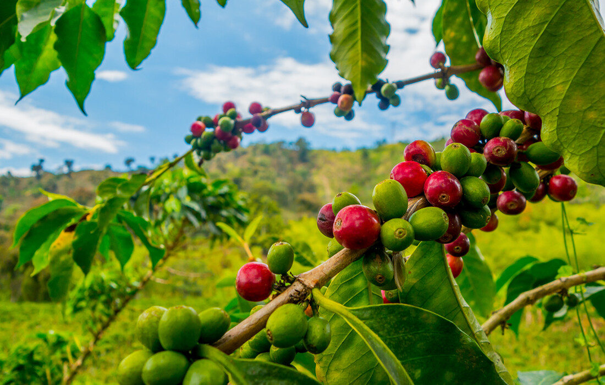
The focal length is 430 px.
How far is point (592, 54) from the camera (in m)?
0.147
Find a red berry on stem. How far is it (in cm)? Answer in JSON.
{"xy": [356, 227], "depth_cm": 14.4}
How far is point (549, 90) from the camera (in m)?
0.154
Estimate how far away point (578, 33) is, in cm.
15.0
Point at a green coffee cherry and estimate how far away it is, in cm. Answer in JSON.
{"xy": [150, 328], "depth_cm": 13.0}
